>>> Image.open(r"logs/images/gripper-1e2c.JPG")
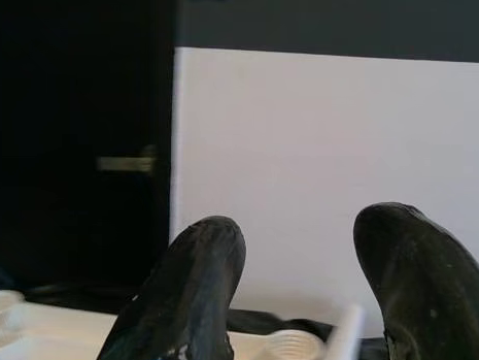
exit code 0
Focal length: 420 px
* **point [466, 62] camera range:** 16.9 in
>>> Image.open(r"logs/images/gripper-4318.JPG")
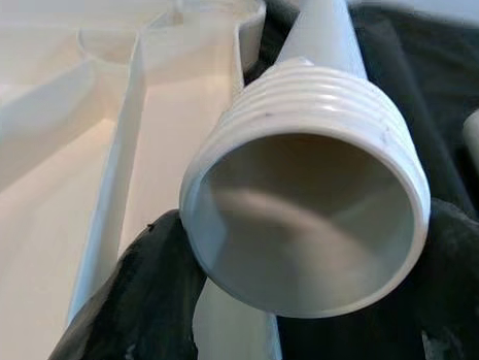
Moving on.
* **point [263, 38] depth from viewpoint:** 11.4 in
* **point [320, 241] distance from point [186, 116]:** 4.6 in
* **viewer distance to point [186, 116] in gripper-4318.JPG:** 7.6 in
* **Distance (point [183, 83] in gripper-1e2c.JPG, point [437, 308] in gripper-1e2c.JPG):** 19.9 in
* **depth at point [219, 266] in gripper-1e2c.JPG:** 3.0 in
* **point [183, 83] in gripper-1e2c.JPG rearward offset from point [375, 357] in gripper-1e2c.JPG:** 4.2 in
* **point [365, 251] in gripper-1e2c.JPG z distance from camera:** 3.7 in
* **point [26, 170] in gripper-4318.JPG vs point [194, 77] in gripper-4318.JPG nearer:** point [26, 170] in gripper-4318.JPG
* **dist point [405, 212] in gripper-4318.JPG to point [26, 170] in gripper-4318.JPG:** 5.6 in
